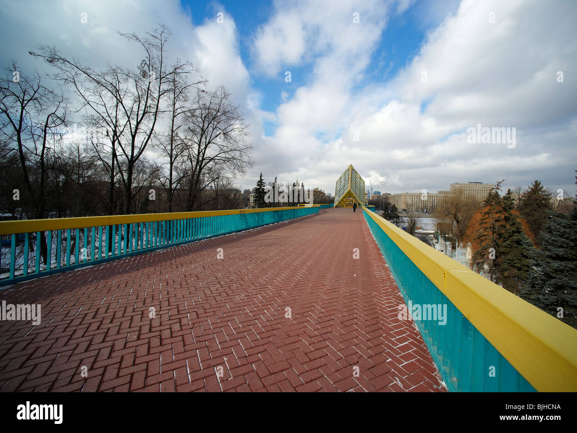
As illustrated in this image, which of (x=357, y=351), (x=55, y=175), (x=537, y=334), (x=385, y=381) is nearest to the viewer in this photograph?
(x=537, y=334)

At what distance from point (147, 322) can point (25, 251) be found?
2.92 metres

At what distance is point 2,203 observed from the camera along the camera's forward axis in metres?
14.6

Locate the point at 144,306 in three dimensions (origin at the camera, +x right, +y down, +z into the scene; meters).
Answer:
(-2.06, 1.29, 3.39)

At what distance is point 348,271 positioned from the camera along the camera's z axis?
5525 mm

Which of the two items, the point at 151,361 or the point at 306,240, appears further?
the point at 306,240

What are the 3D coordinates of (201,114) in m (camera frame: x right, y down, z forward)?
(-5.93, -6.95, 16.28)

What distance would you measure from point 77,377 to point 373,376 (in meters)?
2.57

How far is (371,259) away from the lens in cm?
684

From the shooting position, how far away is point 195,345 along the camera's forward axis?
2.52 m

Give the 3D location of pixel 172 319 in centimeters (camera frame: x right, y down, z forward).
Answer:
(-149, 133, 305)

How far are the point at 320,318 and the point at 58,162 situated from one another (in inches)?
678

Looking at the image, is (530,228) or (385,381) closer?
(385,381)

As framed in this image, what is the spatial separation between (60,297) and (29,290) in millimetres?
734

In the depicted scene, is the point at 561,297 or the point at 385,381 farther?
the point at 561,297

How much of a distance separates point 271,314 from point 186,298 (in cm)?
144

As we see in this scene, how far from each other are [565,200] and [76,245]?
208 feet

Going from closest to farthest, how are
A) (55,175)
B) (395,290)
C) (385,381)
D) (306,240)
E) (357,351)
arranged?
1. (385,381)
2. (357,351)
3. (395,290)
4. (306,240)
5. (55,175)

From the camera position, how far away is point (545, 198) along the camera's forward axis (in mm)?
36543

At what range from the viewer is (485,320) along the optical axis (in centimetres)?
125

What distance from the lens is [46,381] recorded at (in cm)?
200

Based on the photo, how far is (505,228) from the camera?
2700 cm

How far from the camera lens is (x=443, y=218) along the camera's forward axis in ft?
161
